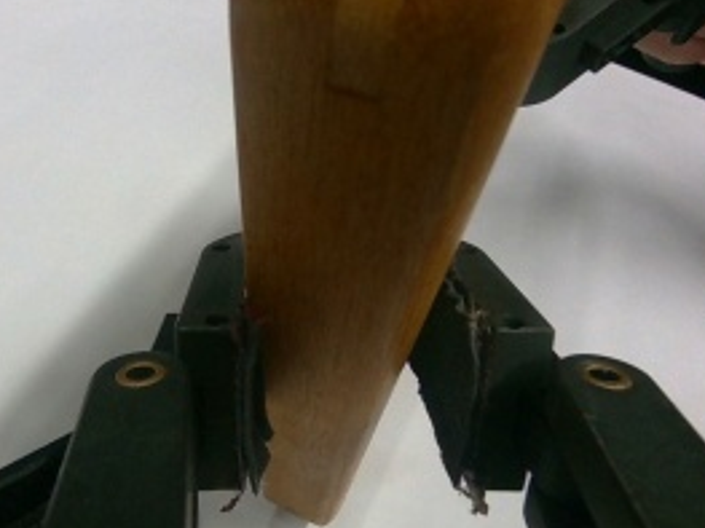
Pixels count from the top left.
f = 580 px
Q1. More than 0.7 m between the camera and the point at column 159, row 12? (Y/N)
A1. N

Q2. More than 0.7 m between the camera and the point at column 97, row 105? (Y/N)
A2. N

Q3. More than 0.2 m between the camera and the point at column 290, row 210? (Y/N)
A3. N

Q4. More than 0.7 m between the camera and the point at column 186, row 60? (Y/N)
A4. N

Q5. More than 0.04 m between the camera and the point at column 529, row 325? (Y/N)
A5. Y

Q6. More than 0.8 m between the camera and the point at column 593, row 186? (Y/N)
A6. N

